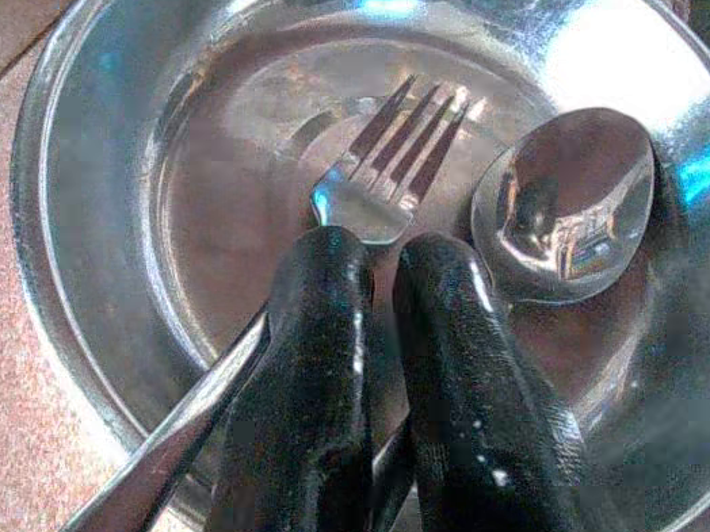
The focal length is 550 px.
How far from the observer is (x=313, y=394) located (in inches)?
2.40

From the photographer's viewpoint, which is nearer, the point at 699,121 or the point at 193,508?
the point at 193,508

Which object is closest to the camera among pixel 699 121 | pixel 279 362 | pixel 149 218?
pixel 279 362

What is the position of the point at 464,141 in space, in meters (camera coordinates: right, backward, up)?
(0.032, -0.159, 0.037)

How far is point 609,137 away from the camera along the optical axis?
142 mm

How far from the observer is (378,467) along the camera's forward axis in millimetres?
75

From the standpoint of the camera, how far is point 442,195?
5.82 inches

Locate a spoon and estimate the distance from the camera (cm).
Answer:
[568, 201], 13.8 cm

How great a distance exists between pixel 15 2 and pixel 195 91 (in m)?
0.06

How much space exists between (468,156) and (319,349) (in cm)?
10.6

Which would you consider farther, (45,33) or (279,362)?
(45,33)

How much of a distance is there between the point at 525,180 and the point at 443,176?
2.2 centimetres

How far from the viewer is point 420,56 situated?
171 millimetres

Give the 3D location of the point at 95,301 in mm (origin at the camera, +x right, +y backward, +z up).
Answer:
(-51, -105, -7)

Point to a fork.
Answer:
(382, 167)

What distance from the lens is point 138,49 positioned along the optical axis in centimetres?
13.2

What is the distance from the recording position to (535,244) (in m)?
0.14

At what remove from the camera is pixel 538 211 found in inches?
5.43
